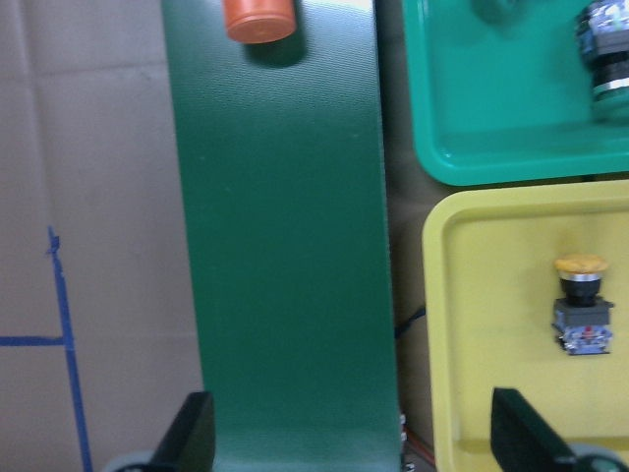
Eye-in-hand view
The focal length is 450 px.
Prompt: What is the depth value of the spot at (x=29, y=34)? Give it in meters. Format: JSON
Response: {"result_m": 0.406}

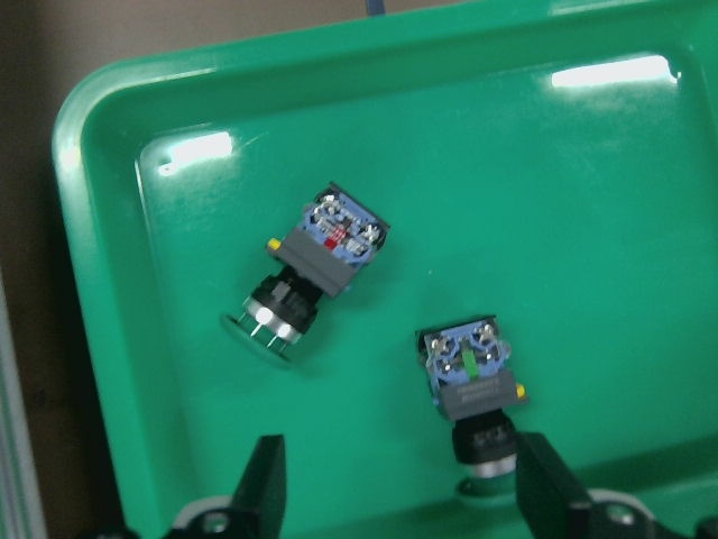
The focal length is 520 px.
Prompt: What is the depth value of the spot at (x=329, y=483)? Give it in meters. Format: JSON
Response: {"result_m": 0.243}

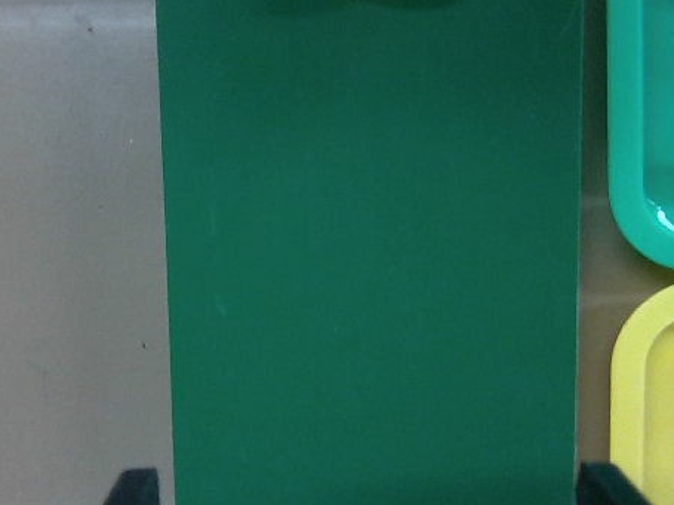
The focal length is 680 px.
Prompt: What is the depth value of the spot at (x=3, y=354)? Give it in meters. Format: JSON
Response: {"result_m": 0.326}

